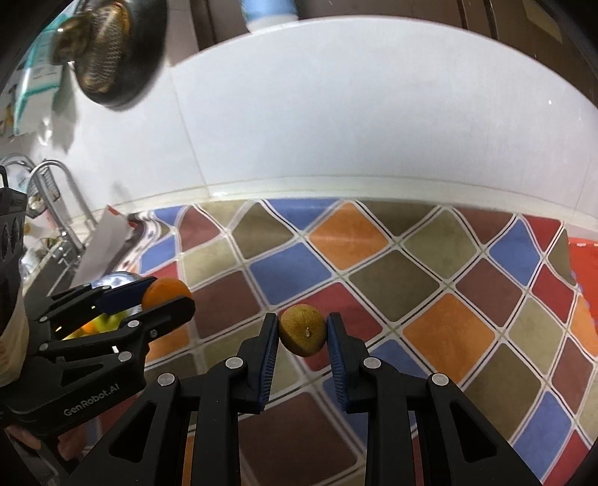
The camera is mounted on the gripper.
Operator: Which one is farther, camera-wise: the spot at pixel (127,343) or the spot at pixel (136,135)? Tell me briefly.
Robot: The farther one is the spot at pixel (136,135).
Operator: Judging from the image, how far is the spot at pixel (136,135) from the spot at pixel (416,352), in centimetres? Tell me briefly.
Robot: Around 45.3 centimeters.
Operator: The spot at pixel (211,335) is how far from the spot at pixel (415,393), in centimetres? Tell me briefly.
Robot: Best guess: 18.3 centimeters.
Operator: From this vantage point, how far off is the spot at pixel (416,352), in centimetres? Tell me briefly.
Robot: Estimated at 15.3 centimeters.
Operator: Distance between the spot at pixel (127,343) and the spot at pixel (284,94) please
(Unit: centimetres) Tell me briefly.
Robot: It comes to 25.2 centimeters.
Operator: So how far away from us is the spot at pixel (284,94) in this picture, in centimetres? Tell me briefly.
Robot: I'd estimate 19.9 centimeters.
